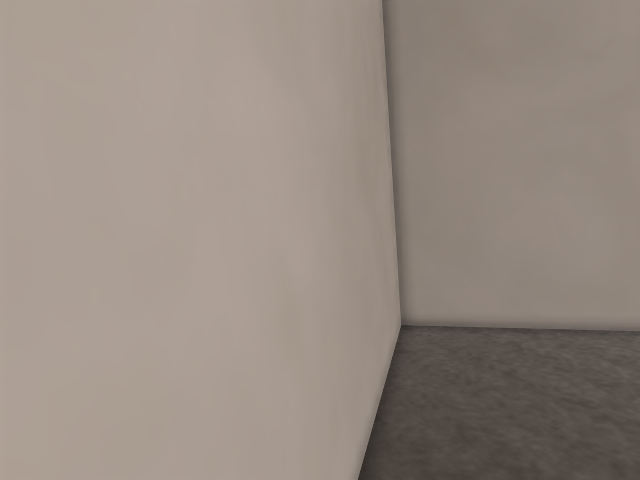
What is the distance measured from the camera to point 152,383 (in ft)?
0.552

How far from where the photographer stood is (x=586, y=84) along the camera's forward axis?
853mm

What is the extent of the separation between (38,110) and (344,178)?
0.408m

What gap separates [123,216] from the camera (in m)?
0.157

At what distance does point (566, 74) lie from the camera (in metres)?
0.861

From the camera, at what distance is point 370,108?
2.390 feet

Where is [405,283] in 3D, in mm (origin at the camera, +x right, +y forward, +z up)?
(227, 1036, -115)

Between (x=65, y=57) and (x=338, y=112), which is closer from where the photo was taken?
(x=65, y=57)

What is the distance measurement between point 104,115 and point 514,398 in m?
0.738

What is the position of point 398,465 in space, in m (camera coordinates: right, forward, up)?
(0.107, 0.534, -0.308)

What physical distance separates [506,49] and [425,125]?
9.24 inches

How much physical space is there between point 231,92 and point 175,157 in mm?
76

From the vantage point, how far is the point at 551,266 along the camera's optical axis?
0.927 m

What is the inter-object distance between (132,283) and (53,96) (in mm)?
73

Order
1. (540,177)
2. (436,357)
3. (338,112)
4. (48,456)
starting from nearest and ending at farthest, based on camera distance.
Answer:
(48,456), (338,112), (436,357), (540,177)

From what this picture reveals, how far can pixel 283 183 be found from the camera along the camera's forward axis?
0.316m

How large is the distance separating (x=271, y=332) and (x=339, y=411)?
0.703 ft

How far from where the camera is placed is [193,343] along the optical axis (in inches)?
7.73

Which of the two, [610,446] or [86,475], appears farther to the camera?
[610,446]

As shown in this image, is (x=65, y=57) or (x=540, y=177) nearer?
(x=65, y=57)

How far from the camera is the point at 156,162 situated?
0.578ft

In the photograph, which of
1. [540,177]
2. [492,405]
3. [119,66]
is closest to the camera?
[119,66]

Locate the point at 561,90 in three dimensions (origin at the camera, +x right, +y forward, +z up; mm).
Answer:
(536, 868, 332)
